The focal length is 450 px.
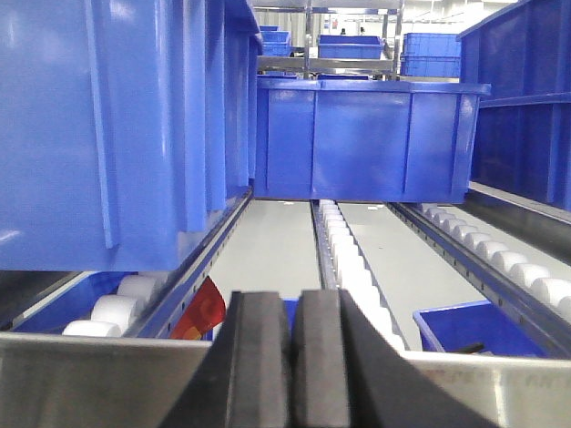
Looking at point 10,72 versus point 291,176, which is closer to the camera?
point 10,72

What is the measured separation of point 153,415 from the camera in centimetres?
20.0

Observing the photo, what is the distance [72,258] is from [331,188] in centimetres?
47.2

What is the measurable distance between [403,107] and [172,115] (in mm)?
456

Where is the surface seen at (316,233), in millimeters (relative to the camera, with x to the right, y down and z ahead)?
(40, 25, 581)

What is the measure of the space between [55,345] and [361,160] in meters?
0.52

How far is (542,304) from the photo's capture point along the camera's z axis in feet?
1.16

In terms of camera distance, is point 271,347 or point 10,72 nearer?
point 271,347

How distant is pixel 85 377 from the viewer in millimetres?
202

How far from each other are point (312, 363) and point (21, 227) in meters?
0.22

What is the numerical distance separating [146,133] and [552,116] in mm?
575

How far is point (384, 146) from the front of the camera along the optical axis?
646 millimetres

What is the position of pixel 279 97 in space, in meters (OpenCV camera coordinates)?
(-0.009, -0.165, 0.637)

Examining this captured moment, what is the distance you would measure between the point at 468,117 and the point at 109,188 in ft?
1.79

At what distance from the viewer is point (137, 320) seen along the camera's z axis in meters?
0.28

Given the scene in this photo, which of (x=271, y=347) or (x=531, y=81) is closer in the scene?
(x=271, y=347)

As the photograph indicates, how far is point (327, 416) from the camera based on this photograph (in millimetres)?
72

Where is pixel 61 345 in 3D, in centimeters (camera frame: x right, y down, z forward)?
(-9.9, 5.8, 20.3)

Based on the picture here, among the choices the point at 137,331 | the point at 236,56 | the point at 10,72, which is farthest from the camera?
the point at 236,56

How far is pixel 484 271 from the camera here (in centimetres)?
43.6

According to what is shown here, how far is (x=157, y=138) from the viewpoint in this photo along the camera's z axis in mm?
239

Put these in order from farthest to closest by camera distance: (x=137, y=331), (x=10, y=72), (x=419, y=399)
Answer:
1. (x=137, y=331)
2. (x=10, y=72)
3. (x=419, y=399)

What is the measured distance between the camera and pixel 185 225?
10.74 inches
